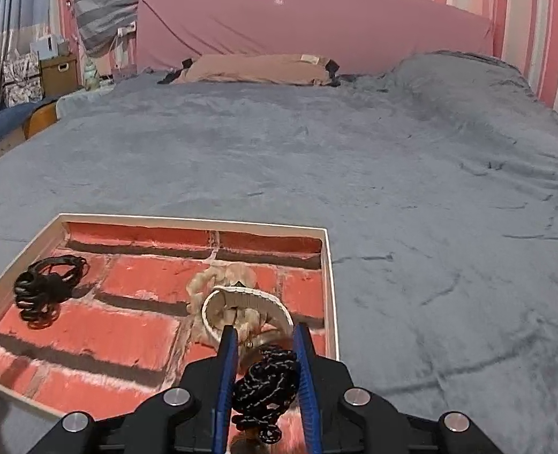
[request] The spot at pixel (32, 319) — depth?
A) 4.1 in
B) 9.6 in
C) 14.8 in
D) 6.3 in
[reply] B
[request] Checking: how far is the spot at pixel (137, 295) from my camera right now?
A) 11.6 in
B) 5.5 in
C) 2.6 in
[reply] A
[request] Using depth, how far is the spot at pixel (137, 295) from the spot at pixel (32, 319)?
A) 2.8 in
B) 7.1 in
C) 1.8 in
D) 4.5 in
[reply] D
